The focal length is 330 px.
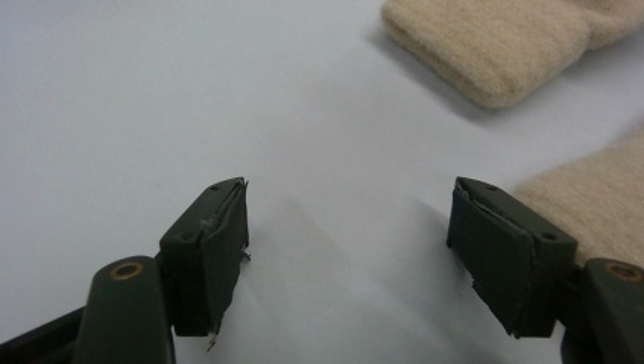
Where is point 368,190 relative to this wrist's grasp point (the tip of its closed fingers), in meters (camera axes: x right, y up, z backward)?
(0.007, 0.004, -0.003)

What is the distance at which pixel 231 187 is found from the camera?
85 millimetres

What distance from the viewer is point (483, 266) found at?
0.075 m

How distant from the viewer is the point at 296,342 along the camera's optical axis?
92 mm

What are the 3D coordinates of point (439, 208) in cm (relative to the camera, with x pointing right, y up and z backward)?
(4.0, -0.9, -11.2)

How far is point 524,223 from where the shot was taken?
0.066 m

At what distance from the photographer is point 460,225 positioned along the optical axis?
0.277 ft

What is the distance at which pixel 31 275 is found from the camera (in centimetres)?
10.2

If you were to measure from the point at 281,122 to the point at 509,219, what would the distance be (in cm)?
8.9

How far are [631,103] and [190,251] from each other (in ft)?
0.575

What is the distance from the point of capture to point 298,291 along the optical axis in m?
0.098

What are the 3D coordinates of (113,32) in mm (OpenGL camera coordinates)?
(-103, 74, -163)

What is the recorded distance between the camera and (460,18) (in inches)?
5.08

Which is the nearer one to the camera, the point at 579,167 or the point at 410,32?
the point at 579,167

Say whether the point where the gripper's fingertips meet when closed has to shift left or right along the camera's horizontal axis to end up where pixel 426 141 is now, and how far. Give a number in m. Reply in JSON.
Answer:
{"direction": "right", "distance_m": 0.031}

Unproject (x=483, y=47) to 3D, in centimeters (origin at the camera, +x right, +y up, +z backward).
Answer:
(6.0, 5.0, -12.1)

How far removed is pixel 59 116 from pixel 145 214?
6.5cm

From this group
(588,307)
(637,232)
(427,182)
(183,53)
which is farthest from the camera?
(183,53)

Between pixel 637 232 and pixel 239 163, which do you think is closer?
pixel 637 232

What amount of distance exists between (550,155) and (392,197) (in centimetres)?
6.4

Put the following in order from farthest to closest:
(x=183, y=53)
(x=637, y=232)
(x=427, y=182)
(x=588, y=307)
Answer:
(x=183, y=53) → (x=427, y=182) → (x=637, y=232) → (x=588, y=307)

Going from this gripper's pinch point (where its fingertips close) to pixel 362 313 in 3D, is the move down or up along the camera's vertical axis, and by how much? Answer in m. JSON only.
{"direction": "down", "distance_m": 0.032}

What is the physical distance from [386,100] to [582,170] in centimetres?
7.1

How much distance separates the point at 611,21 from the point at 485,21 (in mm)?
49

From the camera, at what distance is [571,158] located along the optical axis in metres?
0.122

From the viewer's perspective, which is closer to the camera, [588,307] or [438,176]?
[588,307]

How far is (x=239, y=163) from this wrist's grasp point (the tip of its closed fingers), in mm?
42
